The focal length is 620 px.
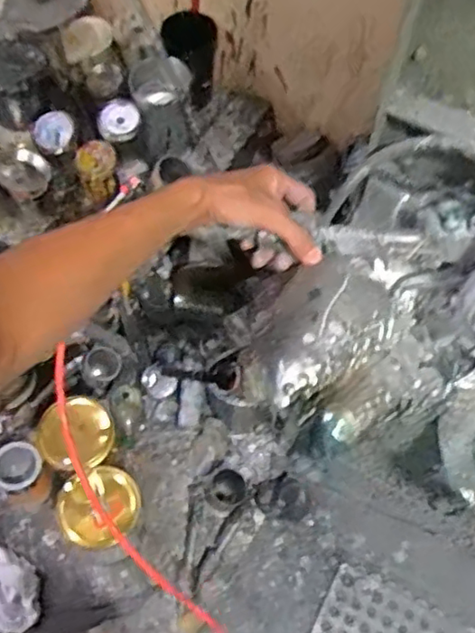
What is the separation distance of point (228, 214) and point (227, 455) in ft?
3.366

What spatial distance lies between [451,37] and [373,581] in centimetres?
117.4

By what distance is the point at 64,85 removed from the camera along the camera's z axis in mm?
1105

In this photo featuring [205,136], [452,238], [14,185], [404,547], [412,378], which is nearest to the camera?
[452,238]

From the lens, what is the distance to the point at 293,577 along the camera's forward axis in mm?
1370

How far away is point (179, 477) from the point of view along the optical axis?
1487mm

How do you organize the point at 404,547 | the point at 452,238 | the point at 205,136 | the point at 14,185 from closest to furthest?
the point at 452,238 → the point at 14,185 → the point at 205,136 → the point at 404,547

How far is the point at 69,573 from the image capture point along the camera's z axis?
4.309 feet

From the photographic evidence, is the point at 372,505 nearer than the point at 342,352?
No

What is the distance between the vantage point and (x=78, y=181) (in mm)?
1136

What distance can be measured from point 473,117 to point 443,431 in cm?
35.6

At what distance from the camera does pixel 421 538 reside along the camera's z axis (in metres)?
1.369

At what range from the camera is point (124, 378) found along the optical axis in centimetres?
154.5

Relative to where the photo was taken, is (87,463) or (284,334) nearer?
(284,334)

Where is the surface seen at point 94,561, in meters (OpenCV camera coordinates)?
(-0.315, 0.538, 1.322)

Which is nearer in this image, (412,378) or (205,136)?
(412,378)

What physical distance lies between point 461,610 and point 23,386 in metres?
1.137

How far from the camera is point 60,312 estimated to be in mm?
483

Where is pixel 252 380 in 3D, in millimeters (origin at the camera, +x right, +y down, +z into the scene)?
(15, 65, 629)

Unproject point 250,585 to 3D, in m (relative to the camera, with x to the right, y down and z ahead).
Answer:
(0.030, 0.605, 1.365)

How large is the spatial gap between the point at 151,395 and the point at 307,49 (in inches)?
32.49

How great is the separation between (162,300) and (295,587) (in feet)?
2.377

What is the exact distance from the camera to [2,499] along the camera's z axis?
1.420 m
